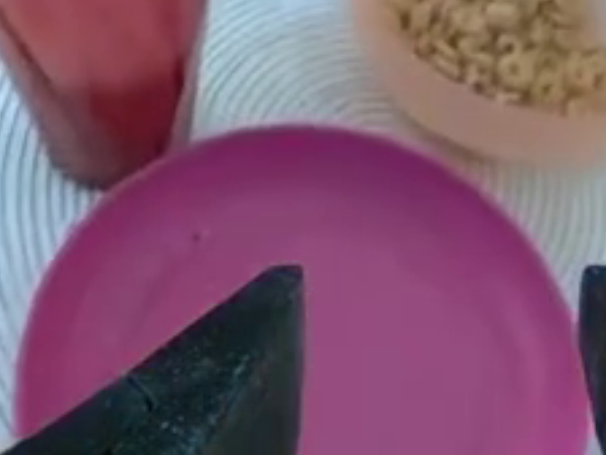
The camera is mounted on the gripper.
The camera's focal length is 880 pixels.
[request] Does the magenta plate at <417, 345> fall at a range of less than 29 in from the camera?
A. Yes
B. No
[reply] A
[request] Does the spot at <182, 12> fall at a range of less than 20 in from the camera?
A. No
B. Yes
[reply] B
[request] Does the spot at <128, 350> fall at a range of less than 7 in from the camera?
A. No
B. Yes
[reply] A
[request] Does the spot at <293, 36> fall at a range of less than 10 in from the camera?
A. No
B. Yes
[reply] A
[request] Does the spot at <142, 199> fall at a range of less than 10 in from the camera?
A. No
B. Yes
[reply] A
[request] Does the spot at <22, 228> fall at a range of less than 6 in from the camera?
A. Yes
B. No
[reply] B
